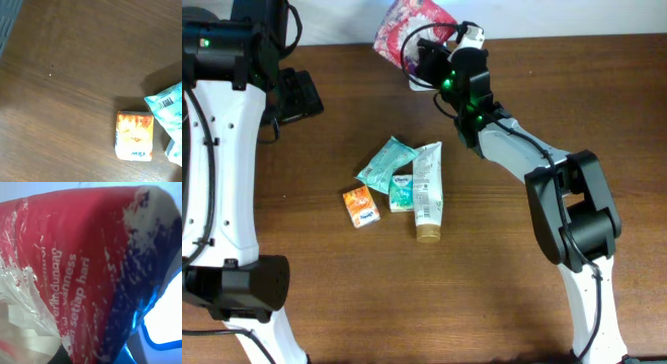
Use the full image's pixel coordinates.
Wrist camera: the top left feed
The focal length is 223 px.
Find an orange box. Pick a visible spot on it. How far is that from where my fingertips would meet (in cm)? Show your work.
Where the fingertips would meet: pixel (75, 153), depth ~ 9.5 cm
Orange box: pixel (134, 135), depth ~ 34.5 cm
Forward = object depth - fingertip depth = 34.5 - 9.5 = 25.0 cm
Right of the fingertips ~ 8.9 cm
Down from the fingertips ~ 6.0 cm
Straight-line distance = sqrt(forward**2 + right**2 + down**2) = sqrt(25.0**2 + 8.9**2 + 6.0**2) = 27.2 cm
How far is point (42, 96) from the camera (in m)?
0.38
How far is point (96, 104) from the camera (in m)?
0.37
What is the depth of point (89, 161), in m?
0.38
